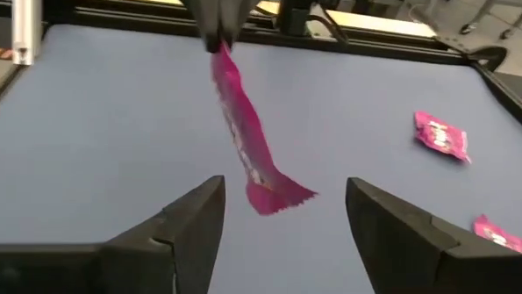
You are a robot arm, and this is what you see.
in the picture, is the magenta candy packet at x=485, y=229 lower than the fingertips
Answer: Yes.
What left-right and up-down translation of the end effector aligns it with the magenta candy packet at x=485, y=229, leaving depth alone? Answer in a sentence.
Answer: Jog 22.8 cm right and 14.2 cm down.
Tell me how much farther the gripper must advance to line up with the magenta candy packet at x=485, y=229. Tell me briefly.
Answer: Estimated 15.0 cm.
